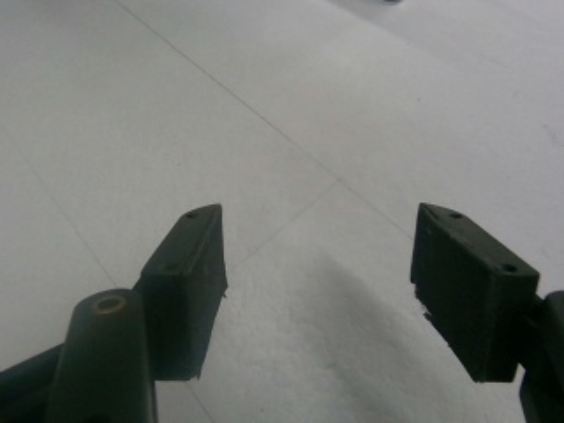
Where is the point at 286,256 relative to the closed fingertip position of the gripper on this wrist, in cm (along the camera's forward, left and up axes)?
(3.2, 0.8, -1.0)

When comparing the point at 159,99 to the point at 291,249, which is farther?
the point at 159,99

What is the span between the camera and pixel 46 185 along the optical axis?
165 millimetres

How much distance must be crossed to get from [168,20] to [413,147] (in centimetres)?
15.7

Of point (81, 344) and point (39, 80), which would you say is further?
point (39, 80)

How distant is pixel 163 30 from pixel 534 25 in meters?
0.205

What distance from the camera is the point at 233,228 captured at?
151 mm

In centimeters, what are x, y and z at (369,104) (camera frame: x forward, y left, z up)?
(18.1, -4.1, 5.1)

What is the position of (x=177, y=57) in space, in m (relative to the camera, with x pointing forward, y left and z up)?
(0.204, 0.056, 0.082)

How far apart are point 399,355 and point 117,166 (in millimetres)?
137

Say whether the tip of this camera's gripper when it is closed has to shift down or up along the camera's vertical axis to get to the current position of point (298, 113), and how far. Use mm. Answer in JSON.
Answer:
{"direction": "up", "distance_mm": 52}

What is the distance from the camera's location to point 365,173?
16.1 centimetres

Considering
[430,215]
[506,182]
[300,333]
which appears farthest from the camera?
[506,182]

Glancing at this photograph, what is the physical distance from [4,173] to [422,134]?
0.187m

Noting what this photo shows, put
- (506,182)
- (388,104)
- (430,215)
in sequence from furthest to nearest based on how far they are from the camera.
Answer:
(388,104) > (506,182) > (430,215)

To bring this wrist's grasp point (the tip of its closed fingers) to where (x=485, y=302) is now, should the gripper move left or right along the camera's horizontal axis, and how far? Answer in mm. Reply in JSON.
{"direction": "right", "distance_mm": 28}

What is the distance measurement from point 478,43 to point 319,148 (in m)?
0.111

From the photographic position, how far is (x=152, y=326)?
7.1 centimetres

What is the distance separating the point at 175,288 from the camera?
69 mm

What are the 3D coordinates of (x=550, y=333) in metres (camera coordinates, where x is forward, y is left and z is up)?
(0.062, -0.044, -0.020)

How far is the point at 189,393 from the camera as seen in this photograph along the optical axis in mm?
122

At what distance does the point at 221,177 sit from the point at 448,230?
0.104m

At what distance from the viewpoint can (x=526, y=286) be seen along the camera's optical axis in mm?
67

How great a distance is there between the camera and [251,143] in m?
0.172

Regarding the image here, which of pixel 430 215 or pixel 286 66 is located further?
pixel 286 66

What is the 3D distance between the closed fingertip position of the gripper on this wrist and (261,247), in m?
0.039

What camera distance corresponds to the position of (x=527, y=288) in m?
0.067
